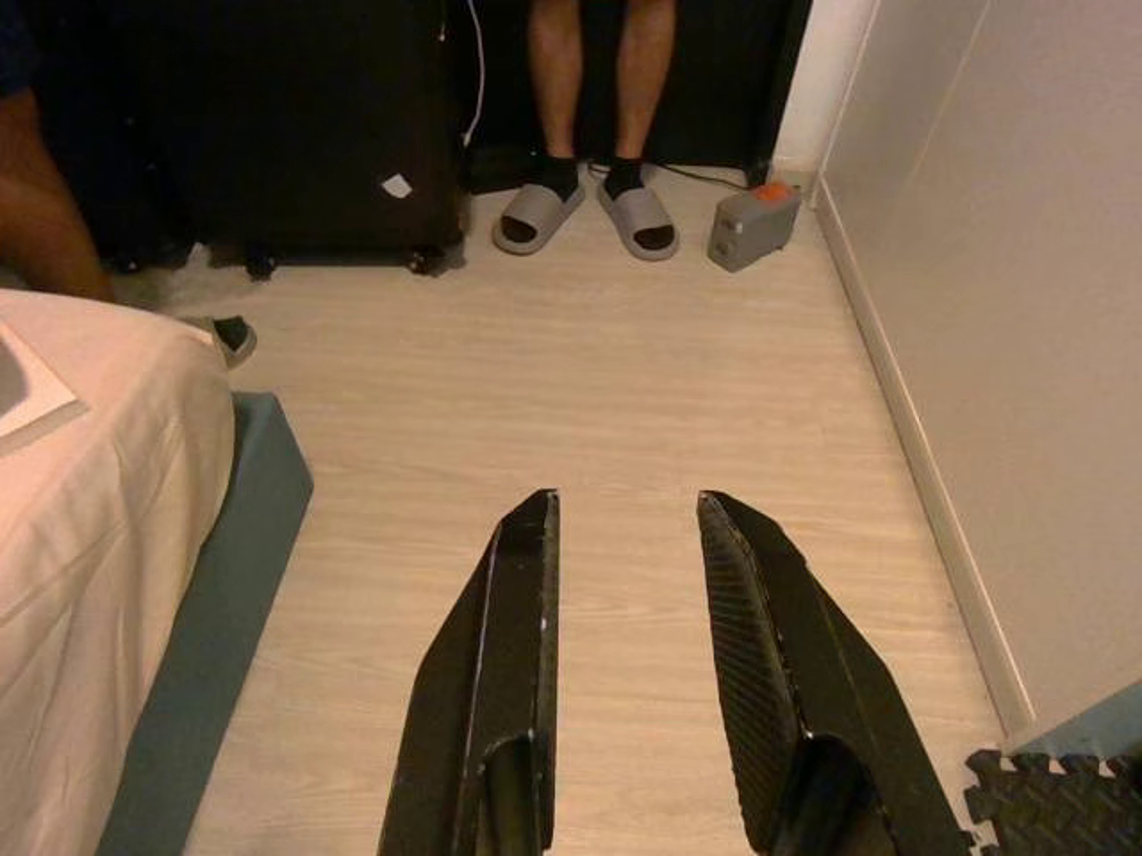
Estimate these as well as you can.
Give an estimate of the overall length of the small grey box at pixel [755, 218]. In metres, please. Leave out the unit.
0.194
